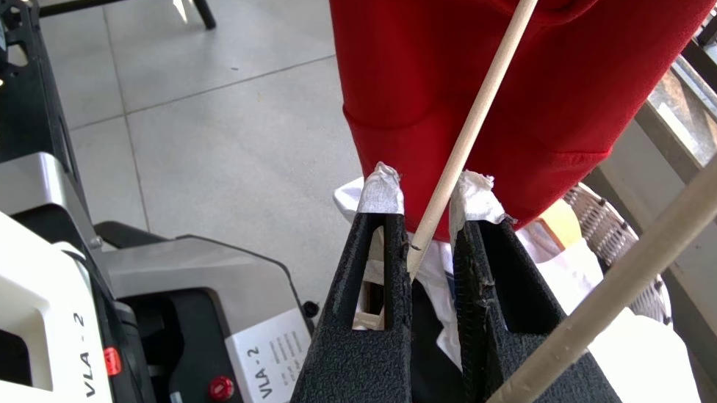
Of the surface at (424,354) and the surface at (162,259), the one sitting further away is the surface at (162,259).
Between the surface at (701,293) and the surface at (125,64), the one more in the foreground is the surface at (701,293).
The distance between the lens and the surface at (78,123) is 1094 millimeters.
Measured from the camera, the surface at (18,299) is 298 millimeters away.
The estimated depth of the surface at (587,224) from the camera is 594 millimeters.
